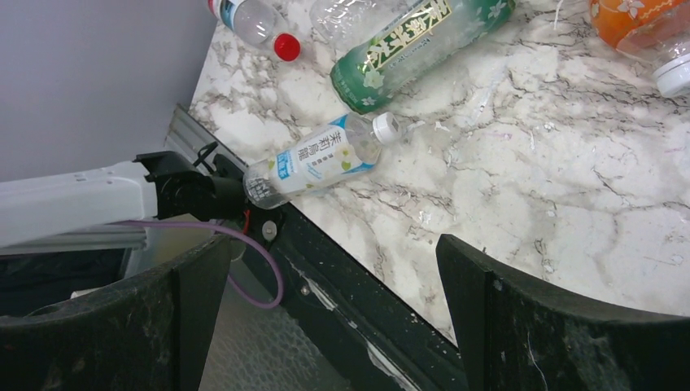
Q: Reading the picture like a line of English text, which of the orange bottle seen at <643, 26> or the green-labelled bottle seen at <442, 24> would you reach first?
A: the green-labelled bottle
Q: If the arm was aimed at the green-labelled bottle seen at <442, 24> but stopped at the orange bottle seen at <643, 26>, on which side of its target did it miss, left or right?
A: right
